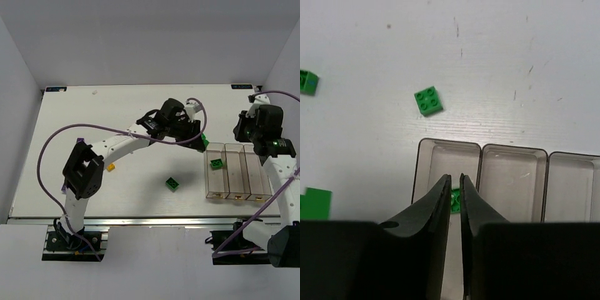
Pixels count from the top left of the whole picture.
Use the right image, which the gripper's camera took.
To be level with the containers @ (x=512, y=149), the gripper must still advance 0.144 m.
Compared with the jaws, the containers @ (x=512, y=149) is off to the right.
